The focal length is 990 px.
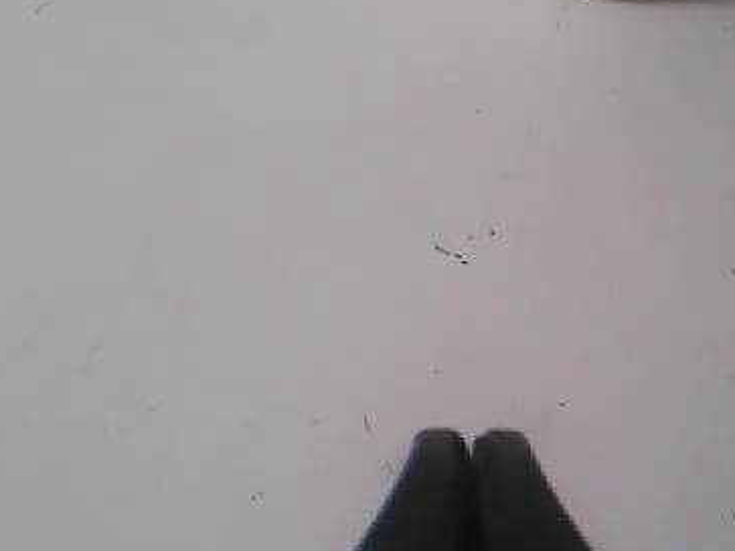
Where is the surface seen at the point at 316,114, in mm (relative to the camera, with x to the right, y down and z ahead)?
(-19, -61, 380)

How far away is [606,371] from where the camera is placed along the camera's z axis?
0.278 metres

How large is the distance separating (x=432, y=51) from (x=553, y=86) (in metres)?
0.055

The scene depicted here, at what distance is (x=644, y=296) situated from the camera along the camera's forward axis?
296 mm

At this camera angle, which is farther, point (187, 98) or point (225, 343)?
point (187, 98)

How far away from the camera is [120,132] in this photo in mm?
385

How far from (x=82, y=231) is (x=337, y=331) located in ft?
0.338

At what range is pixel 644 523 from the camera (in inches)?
9.61

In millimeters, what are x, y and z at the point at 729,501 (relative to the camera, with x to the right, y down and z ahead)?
(91, 56, 246)

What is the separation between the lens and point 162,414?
287mm

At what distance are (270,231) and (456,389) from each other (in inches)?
3.66

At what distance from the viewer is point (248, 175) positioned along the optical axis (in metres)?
0.358

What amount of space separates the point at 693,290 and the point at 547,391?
0.059 meters

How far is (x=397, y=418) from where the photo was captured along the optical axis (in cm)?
27.6

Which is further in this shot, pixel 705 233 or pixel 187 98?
pixel 187 98

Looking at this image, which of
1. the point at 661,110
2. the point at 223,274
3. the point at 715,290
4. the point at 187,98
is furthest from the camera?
the point at 187,98

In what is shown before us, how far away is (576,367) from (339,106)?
153 mm

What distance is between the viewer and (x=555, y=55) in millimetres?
390

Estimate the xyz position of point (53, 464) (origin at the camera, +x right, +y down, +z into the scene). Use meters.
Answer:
(-0.083, 0.050, 0.280)

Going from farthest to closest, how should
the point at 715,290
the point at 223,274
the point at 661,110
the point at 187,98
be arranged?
the point at 187,98 → the point at 661,110 → the point at 223,274 → the point at 715,290

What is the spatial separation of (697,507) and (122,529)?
145 millimetres

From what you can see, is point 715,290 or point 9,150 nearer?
point 715,290

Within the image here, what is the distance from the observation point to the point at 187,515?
263 millimetres
